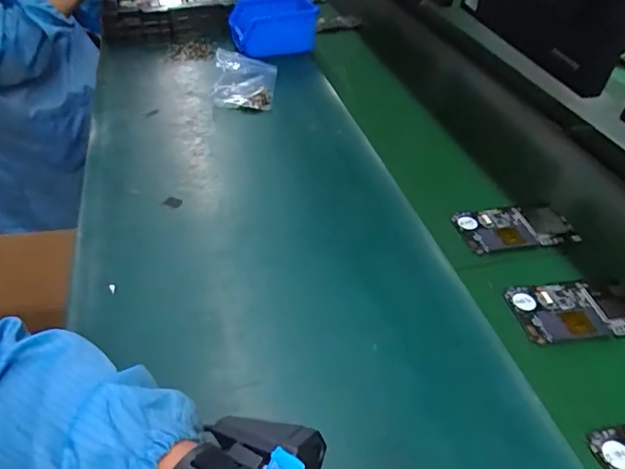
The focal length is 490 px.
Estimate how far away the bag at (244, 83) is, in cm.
74.8
